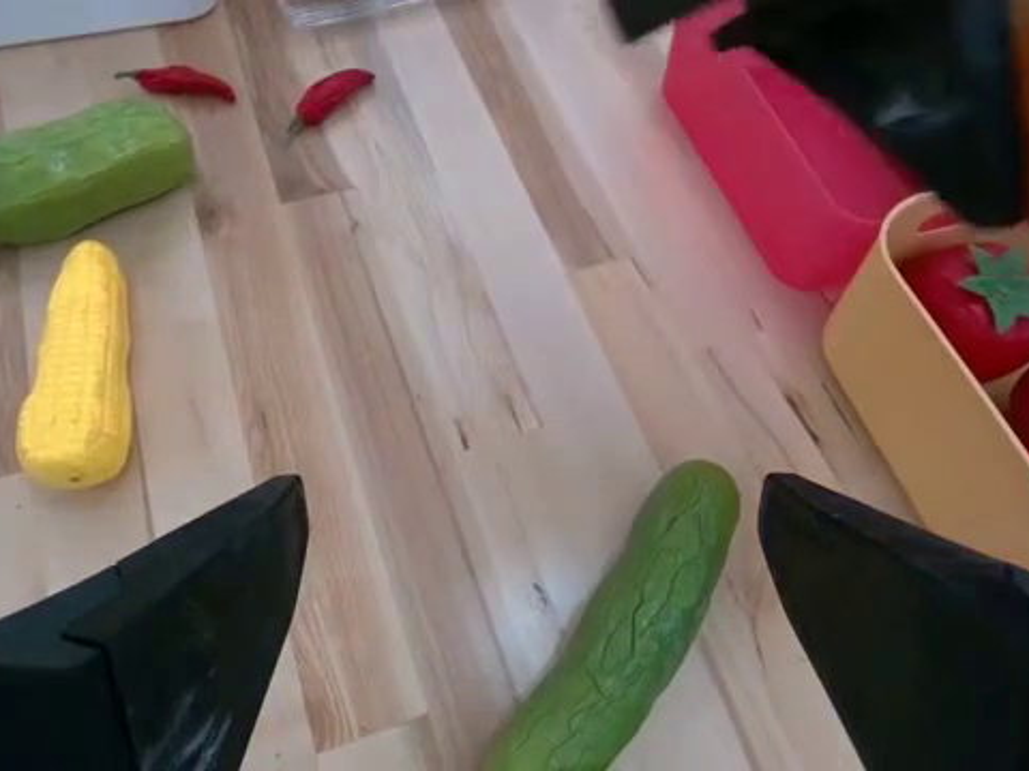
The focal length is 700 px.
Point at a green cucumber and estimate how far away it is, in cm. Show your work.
Position in the image: (633, 611)
Edge pixels: (584, 607), (680, 667)
Size in pixels = sqrt((680 - 584)^2 + (667 - 607)^2) = 113 px
Physical size: about 3.9 cm
Distance from the camera = focal length * physical size / size in pixels = 700 * 3.9 / 113 = 24.2 cm
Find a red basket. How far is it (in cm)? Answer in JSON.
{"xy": [783, 150], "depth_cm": 33.0}
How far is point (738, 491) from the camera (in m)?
0.288
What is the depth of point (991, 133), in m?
0.142
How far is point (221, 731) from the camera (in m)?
0.079
